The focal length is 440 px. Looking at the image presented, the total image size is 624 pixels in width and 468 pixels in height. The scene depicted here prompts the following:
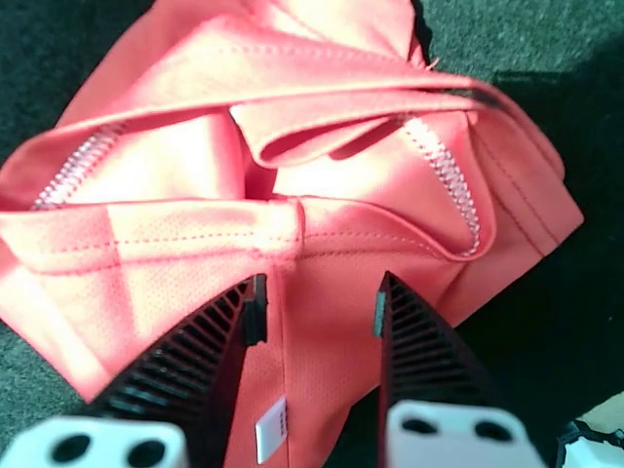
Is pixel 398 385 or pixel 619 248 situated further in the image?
pixel 619 248

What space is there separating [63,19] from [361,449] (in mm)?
202

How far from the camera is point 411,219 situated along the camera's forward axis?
0.144 meters

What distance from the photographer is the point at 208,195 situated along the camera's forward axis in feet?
0.429

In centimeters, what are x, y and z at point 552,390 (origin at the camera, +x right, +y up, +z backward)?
(10.8, -7.0, -19.0)

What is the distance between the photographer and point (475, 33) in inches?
5.25

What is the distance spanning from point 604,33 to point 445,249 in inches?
3.18

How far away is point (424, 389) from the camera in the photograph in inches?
3.37

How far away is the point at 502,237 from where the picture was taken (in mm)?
153

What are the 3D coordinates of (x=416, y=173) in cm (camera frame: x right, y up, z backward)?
(3.6, 1.7, -13.8)

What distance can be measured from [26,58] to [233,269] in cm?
9.0

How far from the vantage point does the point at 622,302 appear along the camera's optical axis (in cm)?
17.2

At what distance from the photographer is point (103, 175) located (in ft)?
0.415

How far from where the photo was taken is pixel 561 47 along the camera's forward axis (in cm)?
13.5

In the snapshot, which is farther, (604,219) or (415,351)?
(604,219)

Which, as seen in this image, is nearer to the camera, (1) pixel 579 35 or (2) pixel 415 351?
(2) pixel 415 351

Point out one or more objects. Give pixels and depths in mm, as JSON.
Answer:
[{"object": "red shirt", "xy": [292, 195], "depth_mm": 140}]

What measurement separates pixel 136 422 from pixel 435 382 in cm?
5.6
